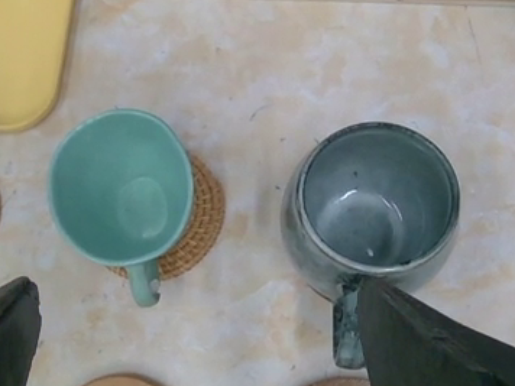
Query: Suppose the teal cup gets flicked horizontally so it crosses the whole picture before leaving. Does it go right or left? Answer in JSON.
Result: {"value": "right"}
Query: Swiping the teal cup away from the gripper: right or left, from the camera's view? Answer in JSON.
Result: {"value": "left"}
